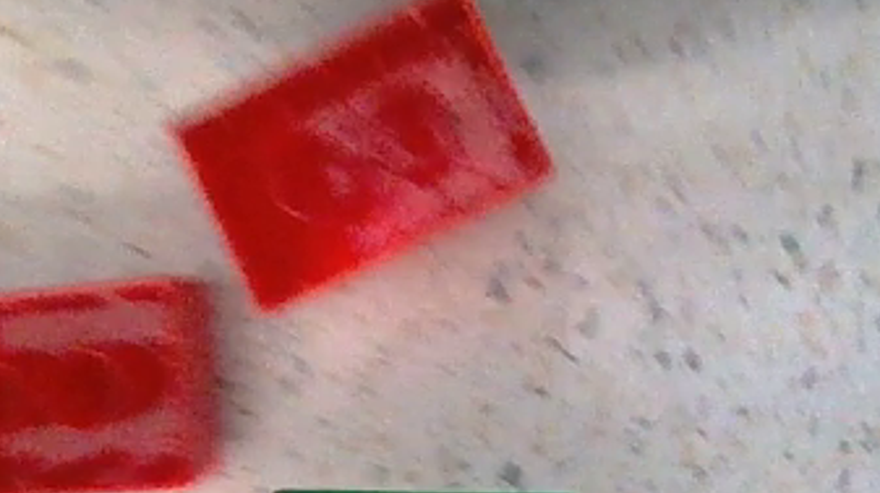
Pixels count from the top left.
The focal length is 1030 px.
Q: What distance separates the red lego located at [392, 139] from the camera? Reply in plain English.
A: Looks like 149 millimeters.
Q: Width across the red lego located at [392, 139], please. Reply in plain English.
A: It measures about 30 millimeters.
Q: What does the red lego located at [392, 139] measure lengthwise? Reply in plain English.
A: Maybe 46 millimeters.
